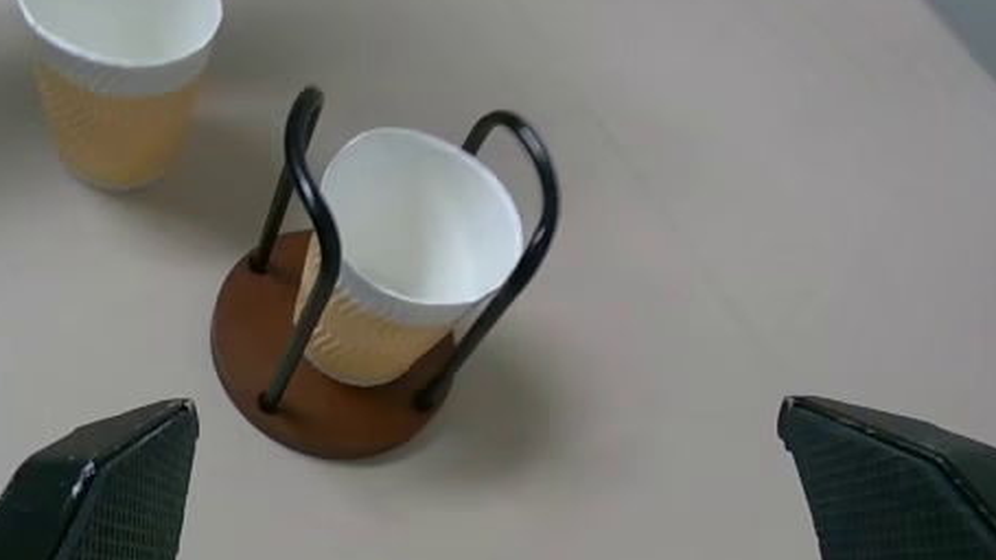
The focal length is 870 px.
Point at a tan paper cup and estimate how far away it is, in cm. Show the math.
Location: (119, 3)
Edge pixels: (36, 71), (217, 27)
Apparent size = sqrt((217 - 36)^2 + (71 - 27)^2) = 186 px
Real size ≈ 6.7 cm
Depth = focal length * real size / apparent size = 870 * 6.7 / 186 = 31.3 cm
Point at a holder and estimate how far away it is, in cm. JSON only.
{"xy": [329, 418], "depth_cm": 34.7}
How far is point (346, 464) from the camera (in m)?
0.346
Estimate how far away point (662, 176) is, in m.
0.486
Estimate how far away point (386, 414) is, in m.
0.356
